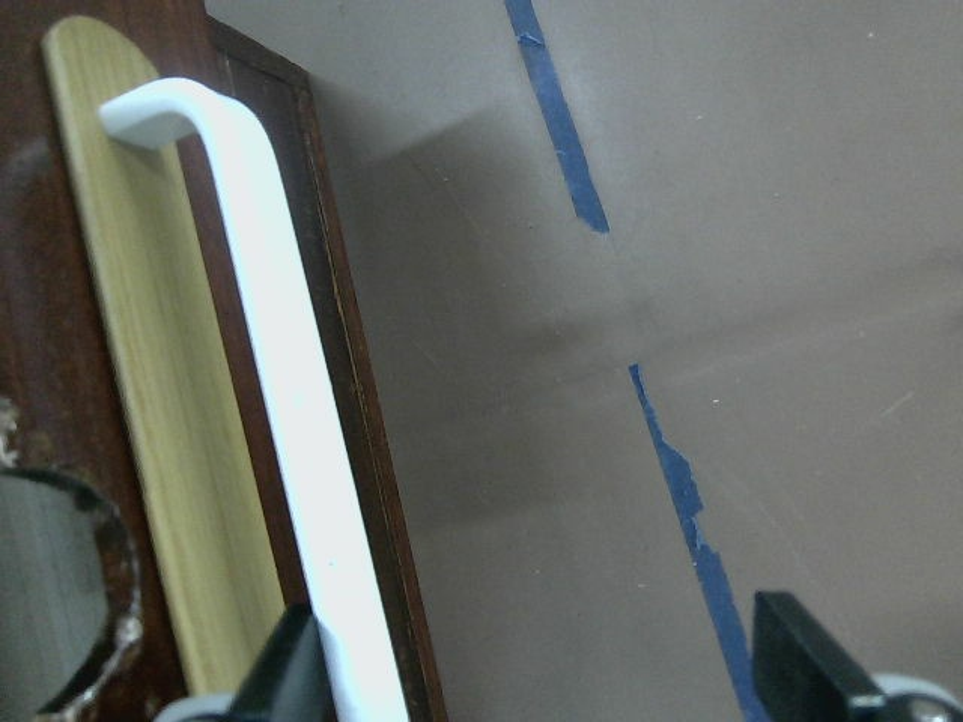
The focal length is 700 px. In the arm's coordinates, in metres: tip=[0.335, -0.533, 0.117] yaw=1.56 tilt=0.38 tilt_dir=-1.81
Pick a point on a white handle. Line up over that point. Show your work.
White handle: at (161, 112)
Where the gripper would land: (627, 507)
Offset right in the picture ≈ -0.078 m
Offset up in the picture ≈ 0.116 m
Picture right, in the arm's axes = (cos(yaw), sin(yaw)) = (cos(1.56), sin(1.56)) = (0.011, 1.000)
Picture up, in the arm's axes = (-sin(yaw), cos(yaw)) = (-1.000, 0.011)
Move = offset right · picture right + offset up · picture up = -0.078 · (0.011, 1.000) + 0.116 · (-1.000, 0.011) = (-0.117, -0.077) m
Target = tip + move = (0.335, -0.533) + (-0.117, -0.077) = (0.218, -0.610) m
Distance to move = √((-0.117)² + (-0.077)²) = 0.140 m
Already lined up (within 0.02 m)? 0.140 ≥ 0.02, so no
